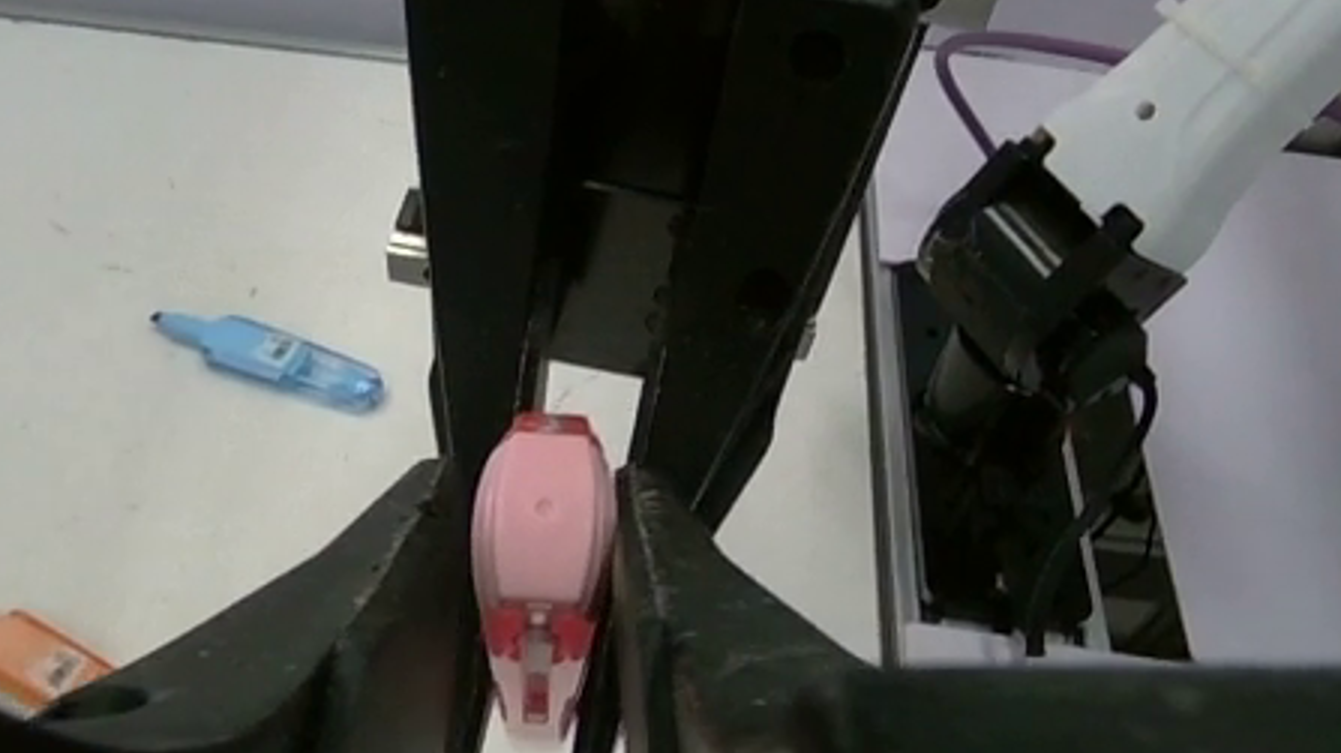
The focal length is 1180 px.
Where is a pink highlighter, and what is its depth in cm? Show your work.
Location: (544, 508)
Edges: (475, 579), (604, 579)
Apparent size = 604 − 475 = 129 px
Real size ≈ 1.4 cm
Depth = focal length × real size / apparent size = 1180 × 1.4 / 129 = 12.8 cm
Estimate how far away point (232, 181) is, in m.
0.623
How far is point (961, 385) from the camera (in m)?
0.503
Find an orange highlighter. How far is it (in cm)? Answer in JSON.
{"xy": [22, 658], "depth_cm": 43.4}
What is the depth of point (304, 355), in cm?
53.5
